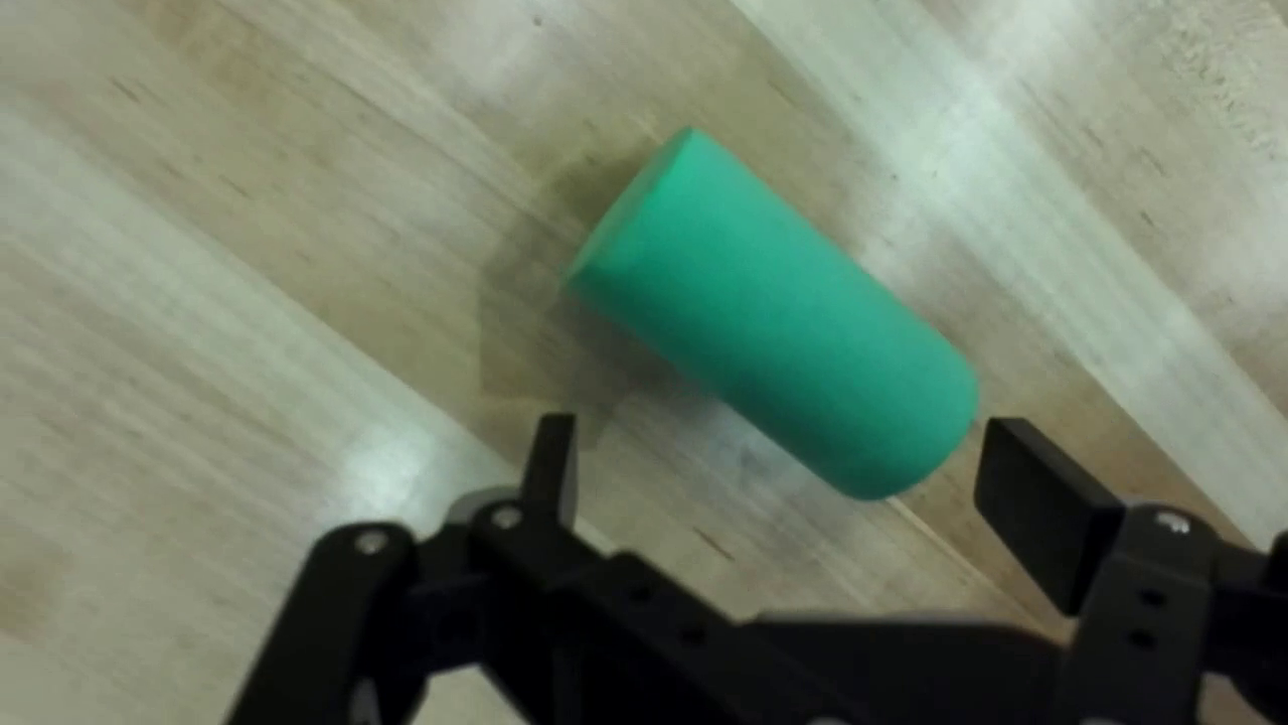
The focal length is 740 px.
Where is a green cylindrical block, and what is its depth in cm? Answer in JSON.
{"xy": [712, 273], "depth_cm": 12.5}
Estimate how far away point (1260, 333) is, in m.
0.178
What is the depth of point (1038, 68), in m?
0.157
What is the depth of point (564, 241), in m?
0.158
